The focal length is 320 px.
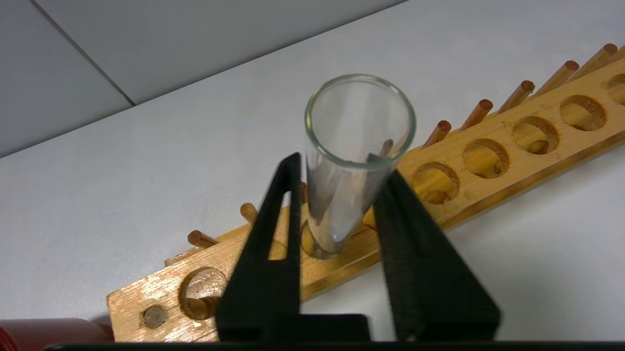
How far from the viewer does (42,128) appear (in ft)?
0.905

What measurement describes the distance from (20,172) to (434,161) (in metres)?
0.336

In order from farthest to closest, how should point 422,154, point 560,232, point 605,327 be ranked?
point 560,232
point 605,327
point 422,154

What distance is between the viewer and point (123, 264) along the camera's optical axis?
234 mm

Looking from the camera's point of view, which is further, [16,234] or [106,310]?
[16,234]

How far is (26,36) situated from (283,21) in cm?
19.0

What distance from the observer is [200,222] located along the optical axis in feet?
0.799

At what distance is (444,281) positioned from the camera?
0.236 ft

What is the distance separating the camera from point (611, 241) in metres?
0.218

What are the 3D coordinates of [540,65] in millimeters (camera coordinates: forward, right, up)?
(281, 208, 97)

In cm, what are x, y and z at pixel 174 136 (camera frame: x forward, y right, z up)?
(27.6, -11.9, 3.2)

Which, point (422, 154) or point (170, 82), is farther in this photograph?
point (170, 82)

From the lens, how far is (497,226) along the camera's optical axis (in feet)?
0.749

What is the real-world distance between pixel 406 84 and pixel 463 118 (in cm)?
5.7

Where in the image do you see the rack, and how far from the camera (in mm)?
(463,195), 152 mm

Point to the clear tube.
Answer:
[351, 161]

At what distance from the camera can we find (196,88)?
0.967 feet

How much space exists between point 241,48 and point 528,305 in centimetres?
30.4

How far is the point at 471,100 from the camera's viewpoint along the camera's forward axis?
0.271m

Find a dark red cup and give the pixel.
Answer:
[49,334]
